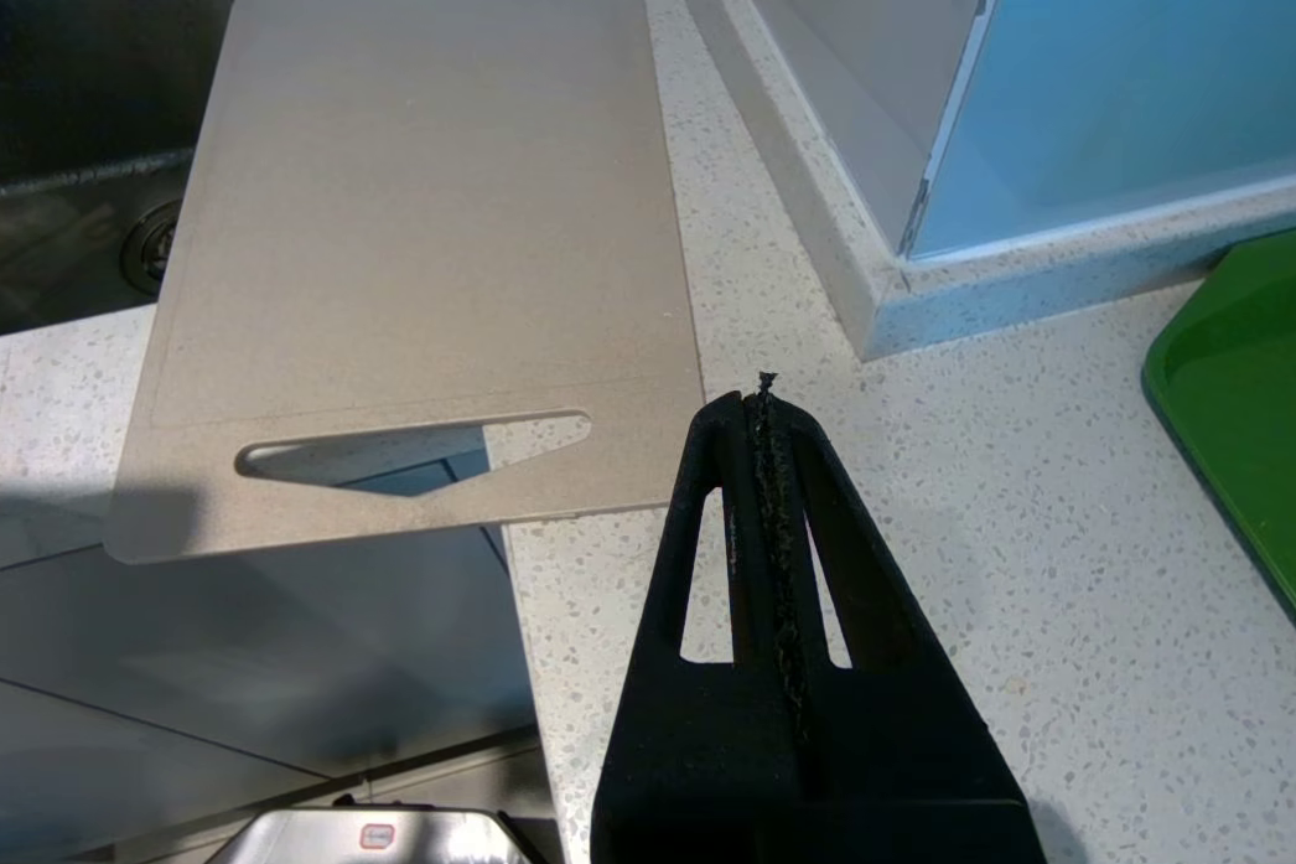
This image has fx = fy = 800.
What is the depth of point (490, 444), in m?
0.359
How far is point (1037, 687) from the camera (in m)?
0.302
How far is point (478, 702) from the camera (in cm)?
91.5
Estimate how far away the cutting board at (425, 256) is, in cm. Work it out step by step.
Actual size ≈ 25.8 cm
Edges: (168, 283), (678, 230)
Apparent size = sqrt((678 - 168)^2 + (283 - 230)^2) = 513 px
Depth = focal length * actual size / apparent size = 800 * 25.8 / 513 = 40.2 cm
